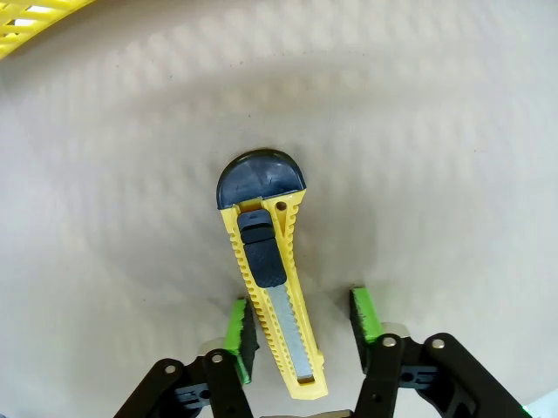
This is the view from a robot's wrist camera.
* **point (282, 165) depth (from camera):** 12 centimeters
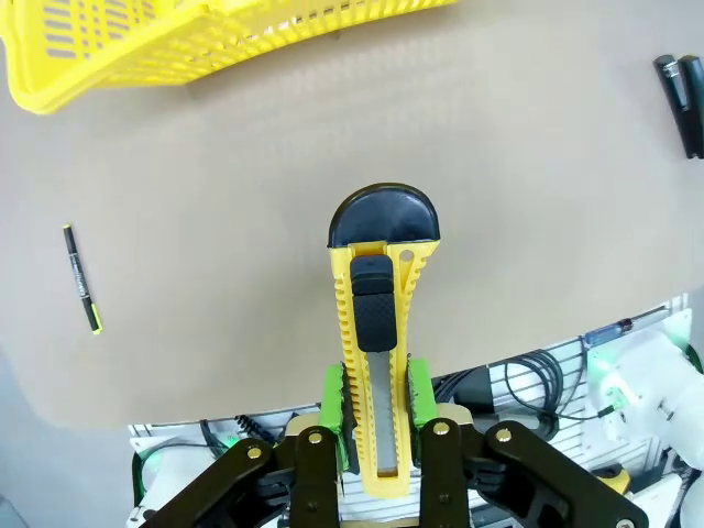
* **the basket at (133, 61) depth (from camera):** 17 centimeters
